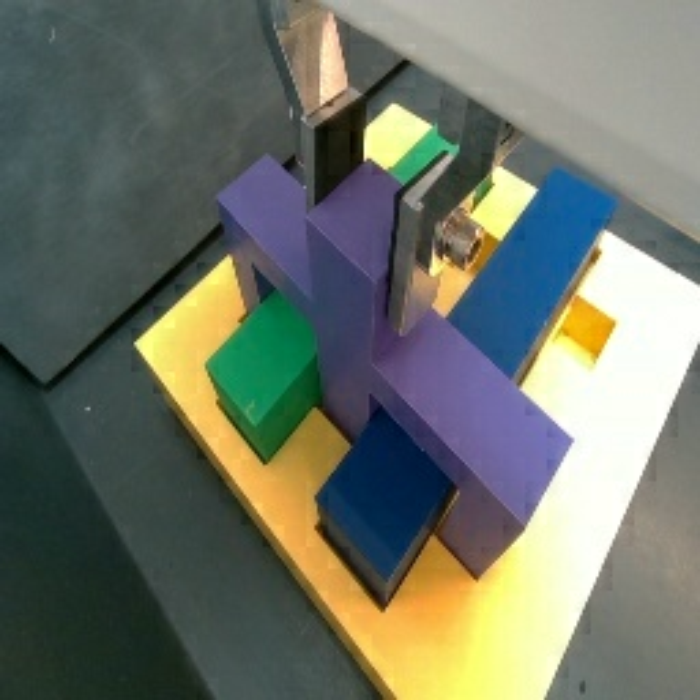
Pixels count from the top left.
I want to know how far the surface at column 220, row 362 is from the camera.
Approximately 198 mm.

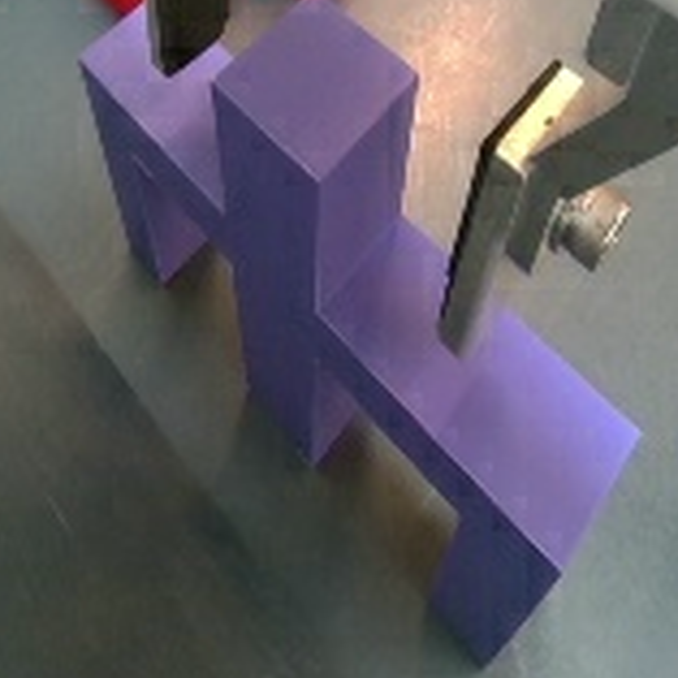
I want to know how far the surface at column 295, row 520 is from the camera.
Approximately 204 mm.

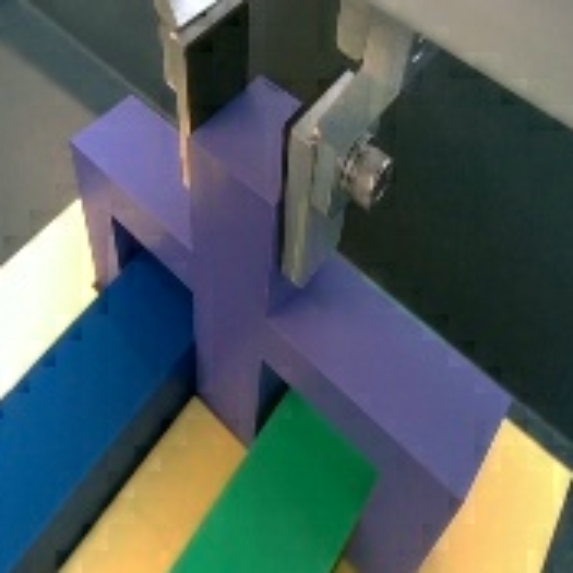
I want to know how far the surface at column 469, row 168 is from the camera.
Approximately 270 mm.

